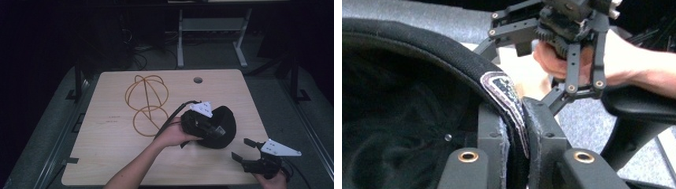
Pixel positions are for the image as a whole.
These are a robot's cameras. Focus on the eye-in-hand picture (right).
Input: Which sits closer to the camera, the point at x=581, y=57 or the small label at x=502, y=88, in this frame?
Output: The small label at x=502, y=88
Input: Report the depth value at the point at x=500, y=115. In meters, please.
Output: 0.093 meters
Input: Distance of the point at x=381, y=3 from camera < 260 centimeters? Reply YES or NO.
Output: YES
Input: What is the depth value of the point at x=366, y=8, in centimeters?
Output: 126.1 centimeters
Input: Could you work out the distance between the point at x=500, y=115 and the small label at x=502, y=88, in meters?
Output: 0.010 meters
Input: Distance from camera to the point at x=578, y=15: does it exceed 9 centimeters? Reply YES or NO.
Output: YES
